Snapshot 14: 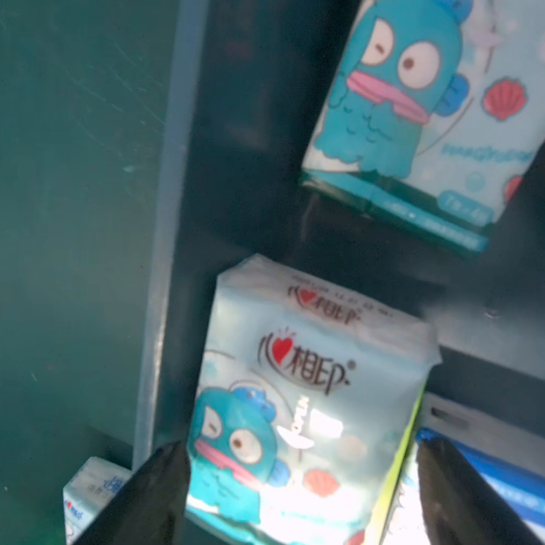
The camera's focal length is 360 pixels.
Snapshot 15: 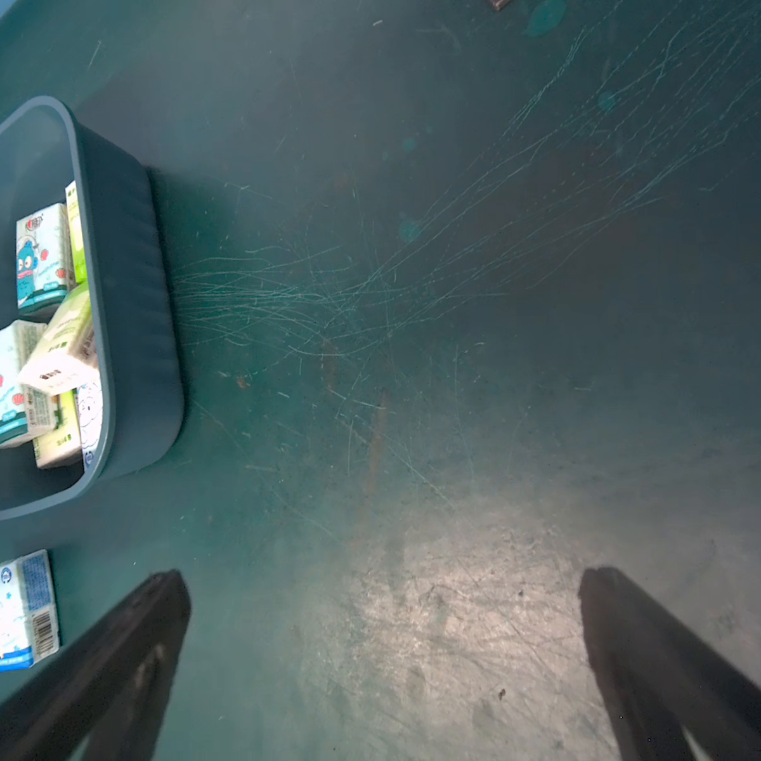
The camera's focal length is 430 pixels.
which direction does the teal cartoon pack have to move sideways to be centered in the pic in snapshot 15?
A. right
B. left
A

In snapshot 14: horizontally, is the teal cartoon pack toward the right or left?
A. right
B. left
A

